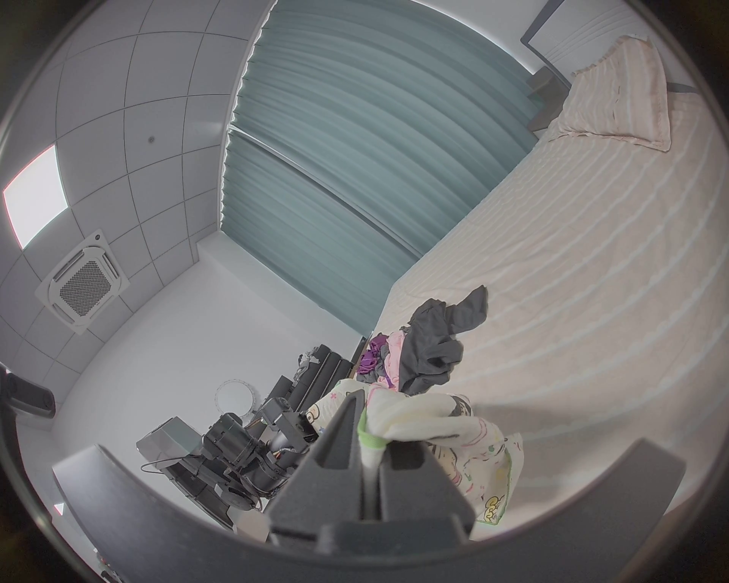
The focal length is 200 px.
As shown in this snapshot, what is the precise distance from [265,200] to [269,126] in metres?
0.83

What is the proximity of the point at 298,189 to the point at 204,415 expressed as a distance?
2.78 meters

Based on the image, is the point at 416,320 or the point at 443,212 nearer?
the point at 416,320

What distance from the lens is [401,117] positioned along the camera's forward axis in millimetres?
1132

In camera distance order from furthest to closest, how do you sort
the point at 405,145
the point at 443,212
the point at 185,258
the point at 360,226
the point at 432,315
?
the point at 185,258, the point at 360,226, the point at 443,212, the point at 405,145, the point at 432,315

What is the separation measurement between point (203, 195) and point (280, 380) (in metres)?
2.52

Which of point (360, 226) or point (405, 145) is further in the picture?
point (360, 226)

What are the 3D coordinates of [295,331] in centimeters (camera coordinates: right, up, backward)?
(-96.7, -55.9, -265.0)

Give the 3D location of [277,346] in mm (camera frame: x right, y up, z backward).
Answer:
(-1214, -768, -2579)

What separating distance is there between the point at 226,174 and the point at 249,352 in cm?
234.3

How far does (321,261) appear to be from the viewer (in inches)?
91.73

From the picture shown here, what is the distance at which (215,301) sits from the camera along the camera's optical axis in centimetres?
242.2

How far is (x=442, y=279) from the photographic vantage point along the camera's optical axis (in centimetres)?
90.7

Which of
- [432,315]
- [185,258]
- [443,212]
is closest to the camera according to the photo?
[432,315]

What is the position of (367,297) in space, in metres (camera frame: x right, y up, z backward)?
(0.046, -0.070, -2.449)

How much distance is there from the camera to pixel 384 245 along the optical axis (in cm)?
189.7

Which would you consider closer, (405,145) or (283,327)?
(405,145)

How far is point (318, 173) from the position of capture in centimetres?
162.0

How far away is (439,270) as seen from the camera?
3.374 feet

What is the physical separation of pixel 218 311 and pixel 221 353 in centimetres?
60.6

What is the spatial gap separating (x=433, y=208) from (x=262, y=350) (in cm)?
264.0

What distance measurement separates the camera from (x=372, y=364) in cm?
82.0

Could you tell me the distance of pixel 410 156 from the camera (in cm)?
130.5
